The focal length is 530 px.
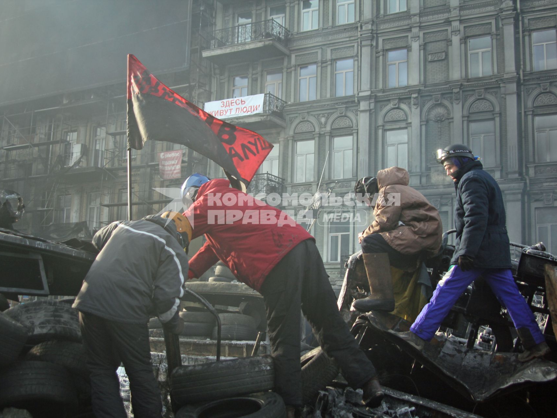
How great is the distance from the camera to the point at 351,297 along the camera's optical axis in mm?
5118

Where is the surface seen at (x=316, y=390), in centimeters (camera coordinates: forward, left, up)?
(409, -29, -139)

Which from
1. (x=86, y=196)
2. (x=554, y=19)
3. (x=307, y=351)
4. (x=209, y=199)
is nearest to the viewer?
(x=209, y=199)

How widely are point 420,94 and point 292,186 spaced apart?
23.5 feet

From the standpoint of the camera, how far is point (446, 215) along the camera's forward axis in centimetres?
2214

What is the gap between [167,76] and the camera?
30.4m

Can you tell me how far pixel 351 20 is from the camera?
26133mm

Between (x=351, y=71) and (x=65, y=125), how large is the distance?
19201 mm

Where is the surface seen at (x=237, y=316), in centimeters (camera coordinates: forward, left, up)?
(800, 62, -161)

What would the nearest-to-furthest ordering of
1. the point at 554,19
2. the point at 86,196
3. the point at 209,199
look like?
1. the point at 209,199
2. the point at 554,19
3. the point at 86,196

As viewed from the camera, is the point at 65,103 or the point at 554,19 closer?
the point at 554,19

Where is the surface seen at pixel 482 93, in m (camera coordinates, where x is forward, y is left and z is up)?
(22.92, -8.73, 4.95)

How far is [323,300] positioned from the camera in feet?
13.1

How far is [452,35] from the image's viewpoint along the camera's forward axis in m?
23.6

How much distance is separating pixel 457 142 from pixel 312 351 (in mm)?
20235

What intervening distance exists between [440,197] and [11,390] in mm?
20836

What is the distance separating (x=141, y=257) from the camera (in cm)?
345

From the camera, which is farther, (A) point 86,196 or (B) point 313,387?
(A) point 86,196

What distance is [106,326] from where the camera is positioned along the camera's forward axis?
3.36 meters

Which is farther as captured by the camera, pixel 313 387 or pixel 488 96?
pixel 488 96

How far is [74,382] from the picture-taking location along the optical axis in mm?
3772

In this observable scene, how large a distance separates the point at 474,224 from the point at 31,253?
11.1ft

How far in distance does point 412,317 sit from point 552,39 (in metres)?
21.8
